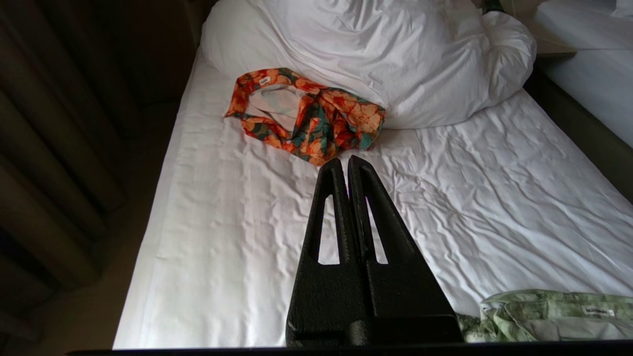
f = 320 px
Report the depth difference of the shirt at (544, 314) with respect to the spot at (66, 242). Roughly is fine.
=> Close to -0.49 metres.
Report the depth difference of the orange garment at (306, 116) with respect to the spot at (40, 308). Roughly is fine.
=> Close to -0.30 metres.
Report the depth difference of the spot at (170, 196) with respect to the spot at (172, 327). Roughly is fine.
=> Close to 0.20 metres.
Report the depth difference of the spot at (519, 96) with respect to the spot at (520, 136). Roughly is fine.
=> Close to 0.14 metres.
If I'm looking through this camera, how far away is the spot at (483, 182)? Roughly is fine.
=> Estimated at 0.80 metres.
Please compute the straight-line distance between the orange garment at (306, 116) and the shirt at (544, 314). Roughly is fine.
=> I get 0.65 metres.
